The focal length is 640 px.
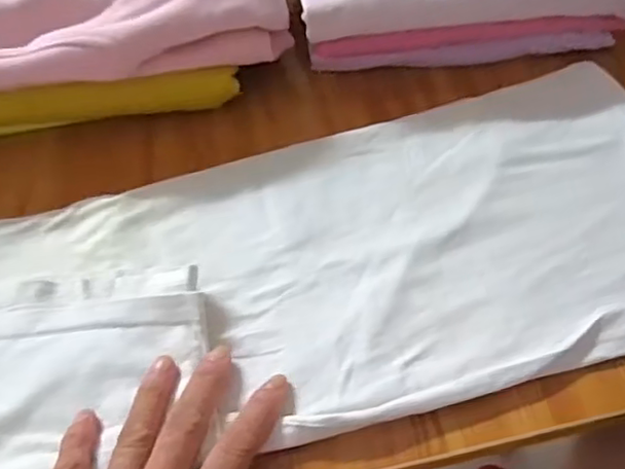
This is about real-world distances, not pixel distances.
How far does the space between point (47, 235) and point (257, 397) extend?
0.599 ft

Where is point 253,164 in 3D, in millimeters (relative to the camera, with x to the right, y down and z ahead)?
(-38, -48, 439)

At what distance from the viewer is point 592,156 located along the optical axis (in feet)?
1.373

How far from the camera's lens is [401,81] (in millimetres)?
492

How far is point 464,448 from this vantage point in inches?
12.44

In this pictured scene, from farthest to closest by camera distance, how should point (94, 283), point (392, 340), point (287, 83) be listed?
point (287, 83)
point (94, 283)
point (392, 340)

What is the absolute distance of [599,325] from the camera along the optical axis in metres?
0.339

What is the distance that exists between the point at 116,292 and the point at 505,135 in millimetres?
274

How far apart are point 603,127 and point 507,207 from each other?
0.328ft

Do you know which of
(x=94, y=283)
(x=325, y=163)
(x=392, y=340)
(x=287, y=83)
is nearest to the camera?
(x=392, y=340)

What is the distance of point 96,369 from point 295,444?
0.117m

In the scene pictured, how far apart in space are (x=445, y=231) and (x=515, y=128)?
106 mm

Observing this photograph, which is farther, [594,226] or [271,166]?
[271,166]

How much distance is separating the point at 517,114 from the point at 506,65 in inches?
2.46

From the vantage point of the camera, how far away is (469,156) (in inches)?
16.86

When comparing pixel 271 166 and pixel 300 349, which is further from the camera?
pixel 271 166

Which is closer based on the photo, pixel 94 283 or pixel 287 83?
pixel 94 283

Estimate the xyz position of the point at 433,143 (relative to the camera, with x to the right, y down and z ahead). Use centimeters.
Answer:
(8.6, -6.3, 43.7)

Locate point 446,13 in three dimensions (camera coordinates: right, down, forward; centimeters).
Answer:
(9.4, -15.2, 43.4)

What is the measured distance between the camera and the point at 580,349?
0.333m

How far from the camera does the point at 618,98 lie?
0.443 m

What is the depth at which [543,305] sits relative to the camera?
0.359m

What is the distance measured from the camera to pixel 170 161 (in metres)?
0.466
